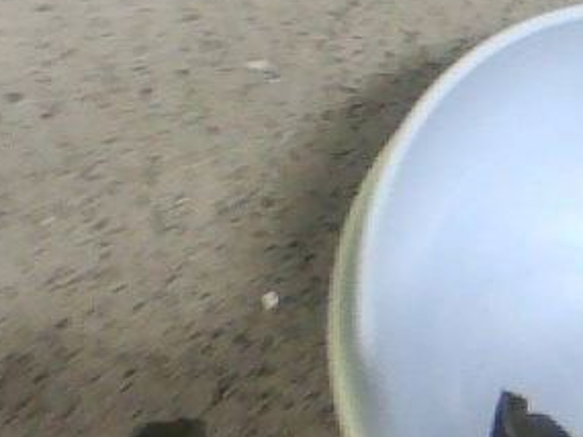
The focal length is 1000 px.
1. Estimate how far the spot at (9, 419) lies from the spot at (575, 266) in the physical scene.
0.140 m
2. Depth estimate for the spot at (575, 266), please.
0.248 m
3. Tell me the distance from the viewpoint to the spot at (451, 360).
0.236 m
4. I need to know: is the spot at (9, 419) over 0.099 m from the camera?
yes
